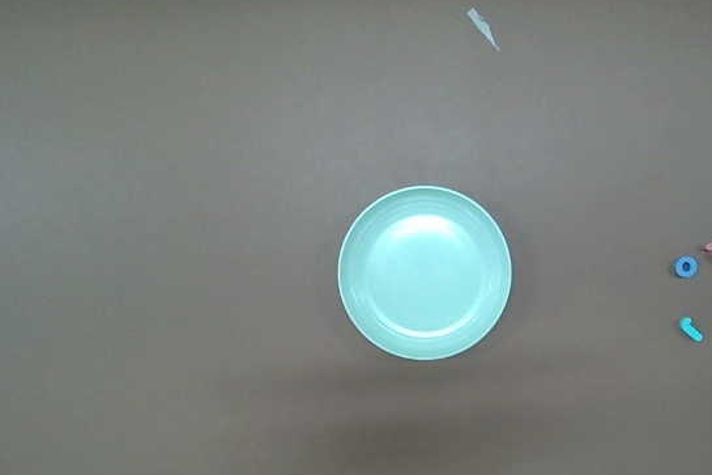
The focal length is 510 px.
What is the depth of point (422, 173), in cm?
58.5
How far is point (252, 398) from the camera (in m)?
0.62
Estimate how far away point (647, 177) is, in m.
0.58
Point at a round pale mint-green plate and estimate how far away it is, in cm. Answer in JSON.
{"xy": [425, 259], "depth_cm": 59.4}
